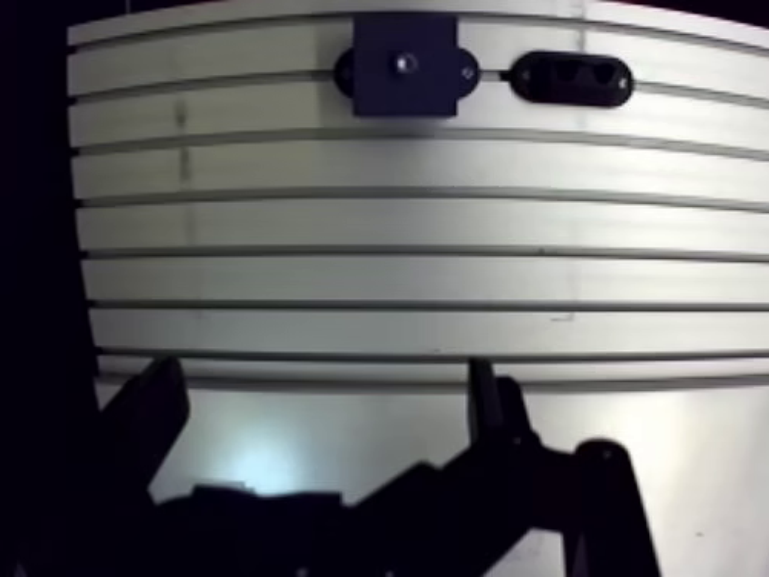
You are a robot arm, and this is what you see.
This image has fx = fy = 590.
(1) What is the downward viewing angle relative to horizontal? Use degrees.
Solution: 75 degrees
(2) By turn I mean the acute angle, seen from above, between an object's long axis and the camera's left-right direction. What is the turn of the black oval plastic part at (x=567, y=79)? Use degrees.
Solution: 4 degrees
